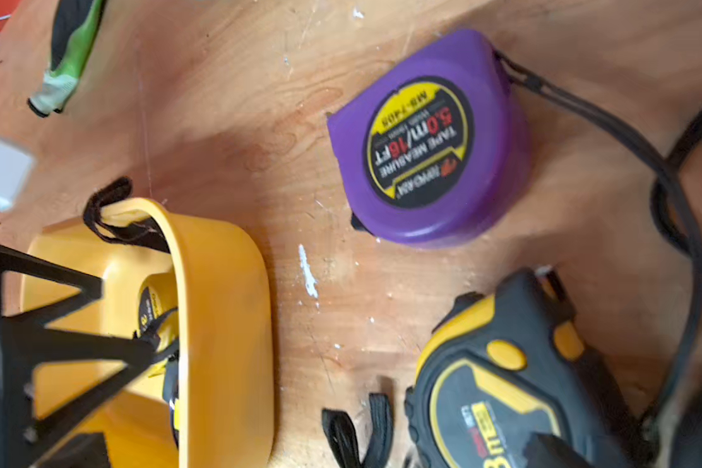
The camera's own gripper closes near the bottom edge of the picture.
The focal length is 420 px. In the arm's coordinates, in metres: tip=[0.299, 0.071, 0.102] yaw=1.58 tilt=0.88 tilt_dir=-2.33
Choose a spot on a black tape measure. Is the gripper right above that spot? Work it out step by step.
Black tape measure: at (509, 379)
Spot straight below the gripper: (439, 401)
Error right in the image ≈ 0.023 m
Error up in the image ≈ 0.010 m
Image right, in the arm's axes = (cos(yaw), sin(yaw)) = (cos(1.58), sin(1.58)) = (-0.009, 1.000)
Image up, in the arm's axes = (-sin(yaw), cos(yaw)) = (-1.000, -0.009)
Move = error right * image right + error up * image up = 0.023 * (-0.009, 1.000) + 0.010 * (-1.000, -0.009) = (-0.010, 0.023) m
Target = tip + move = (0.299, 0.071) + (-0.010, 0.023) = (0.289, 0.094) m
Length of the move = sqrt((-0.010)^2 + 0.023^2) = 0.025 m
Lined up (within 0.02 m)? 0.025 >= 0.02, so no
